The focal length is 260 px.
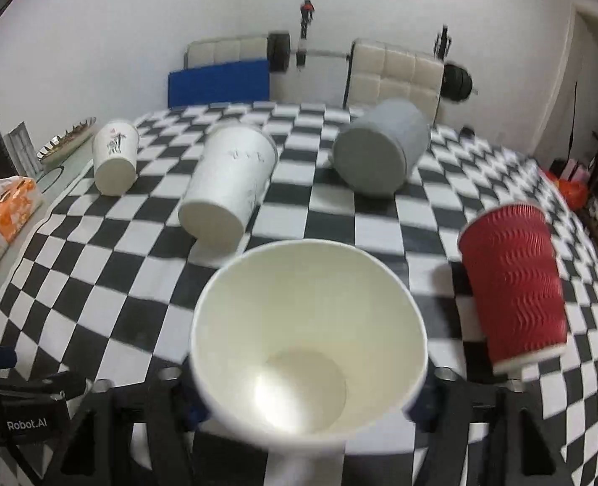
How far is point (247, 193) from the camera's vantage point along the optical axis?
179 mm

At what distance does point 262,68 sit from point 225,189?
1001 millimetres

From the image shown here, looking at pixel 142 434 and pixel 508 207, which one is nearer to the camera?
pixel 142 434

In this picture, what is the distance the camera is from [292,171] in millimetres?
268

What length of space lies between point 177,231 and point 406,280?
0.624ft

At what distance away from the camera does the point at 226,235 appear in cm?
17.9

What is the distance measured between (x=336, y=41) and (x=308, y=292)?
2.117m

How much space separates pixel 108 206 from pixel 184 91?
91.5 centimetres

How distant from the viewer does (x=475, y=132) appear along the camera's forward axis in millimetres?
1951

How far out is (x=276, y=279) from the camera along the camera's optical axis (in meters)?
0.094

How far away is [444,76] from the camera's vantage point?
4.419ft

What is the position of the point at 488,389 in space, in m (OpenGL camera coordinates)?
(0.064, -0.049, -0.059)

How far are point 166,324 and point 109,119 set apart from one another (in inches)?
31.42

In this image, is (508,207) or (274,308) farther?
(508,207)

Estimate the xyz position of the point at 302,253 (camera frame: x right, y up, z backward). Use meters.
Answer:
(0.001, -0.004, -0.092)

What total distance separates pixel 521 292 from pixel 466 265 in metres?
0.055

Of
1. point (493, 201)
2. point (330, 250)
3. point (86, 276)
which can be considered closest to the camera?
point (330, 250)

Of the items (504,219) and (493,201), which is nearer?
(504,219)

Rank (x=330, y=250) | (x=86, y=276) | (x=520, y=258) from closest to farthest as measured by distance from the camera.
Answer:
1. (x=330, y=250)
2. (x=520, y=258)
3. (x=86, y=276)

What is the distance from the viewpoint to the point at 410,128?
0.216 meters

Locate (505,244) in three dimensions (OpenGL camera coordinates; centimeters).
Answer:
(13.7, 0.1, -13.2)

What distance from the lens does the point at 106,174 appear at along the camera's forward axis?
0.217 meters

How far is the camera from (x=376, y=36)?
4.724 feet
